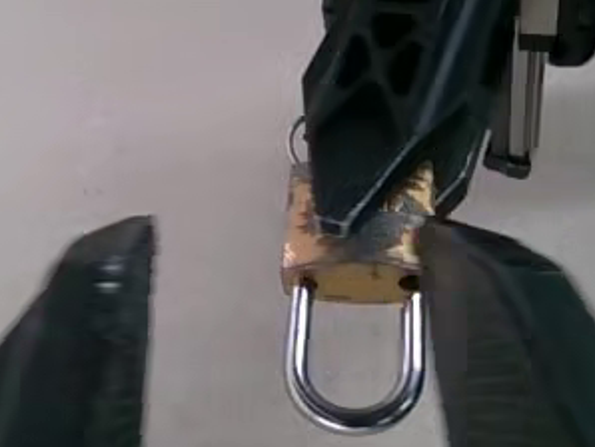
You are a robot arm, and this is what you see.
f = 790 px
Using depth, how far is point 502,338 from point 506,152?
approx. 12.2 cm
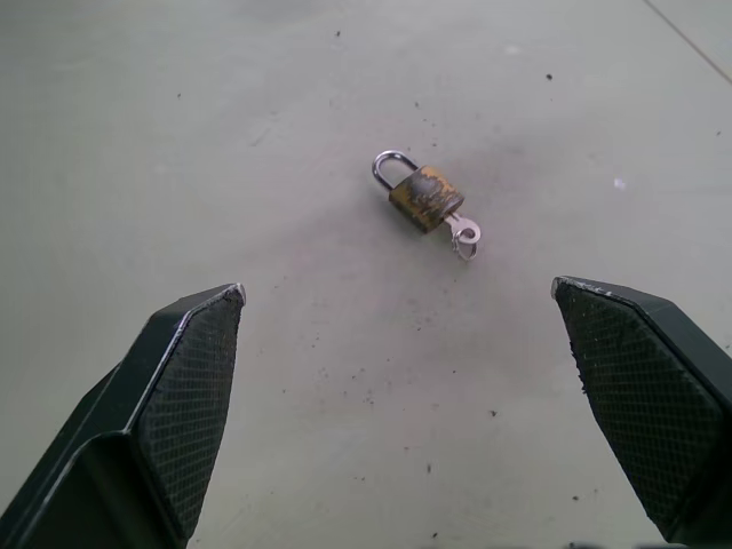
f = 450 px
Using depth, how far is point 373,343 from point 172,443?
approx. 11.7 cm
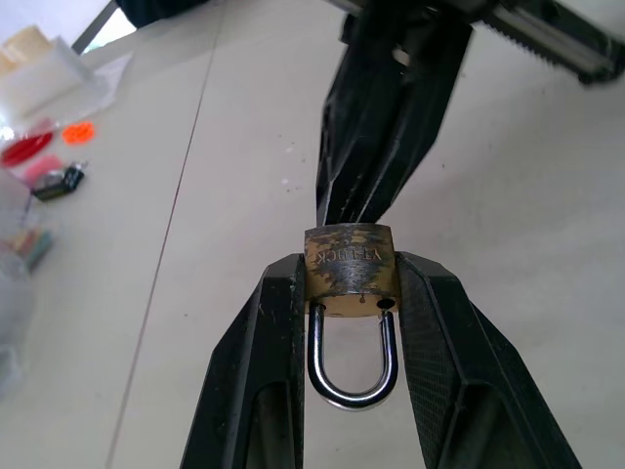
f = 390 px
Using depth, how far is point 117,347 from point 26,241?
approx. 14.3 cm
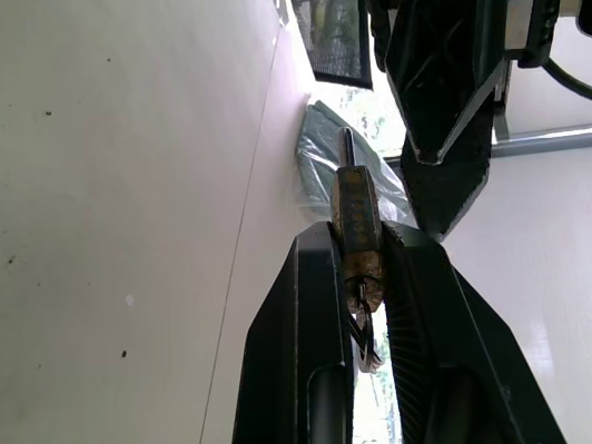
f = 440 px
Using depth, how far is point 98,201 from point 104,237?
approx. 1.8 cm
